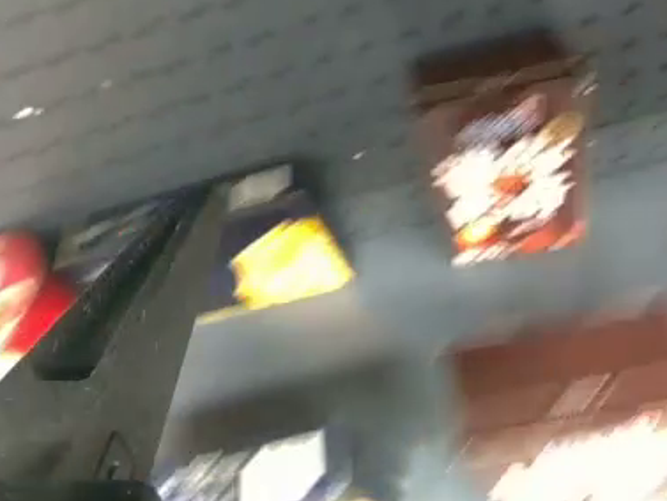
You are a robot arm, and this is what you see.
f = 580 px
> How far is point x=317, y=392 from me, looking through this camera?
About 0.394 m.
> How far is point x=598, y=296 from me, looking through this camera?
About 0.363 m.
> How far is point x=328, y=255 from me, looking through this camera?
About 0.402 m.
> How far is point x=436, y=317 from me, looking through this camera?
About 0.394 m.
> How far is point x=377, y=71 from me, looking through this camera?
About 0.334 m.
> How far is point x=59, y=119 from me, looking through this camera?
About 0.348 m.
